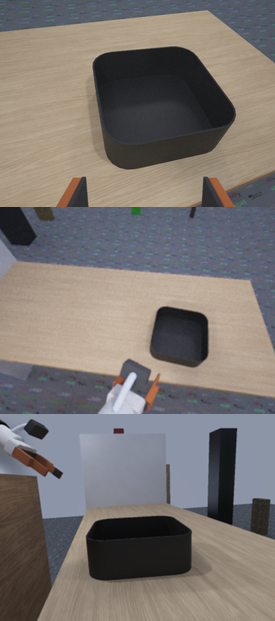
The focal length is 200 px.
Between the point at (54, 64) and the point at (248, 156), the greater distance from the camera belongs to the point at (54, 64).
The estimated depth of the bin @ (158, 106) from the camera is 43 centimetres.
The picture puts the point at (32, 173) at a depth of 32 centimetres.
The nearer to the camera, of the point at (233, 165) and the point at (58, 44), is the point at (233, 165).
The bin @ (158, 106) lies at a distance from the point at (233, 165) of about 18 centimetres.
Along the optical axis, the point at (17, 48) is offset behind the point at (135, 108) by 12 centimetres.
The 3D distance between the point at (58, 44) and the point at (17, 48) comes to 11 centimetres.
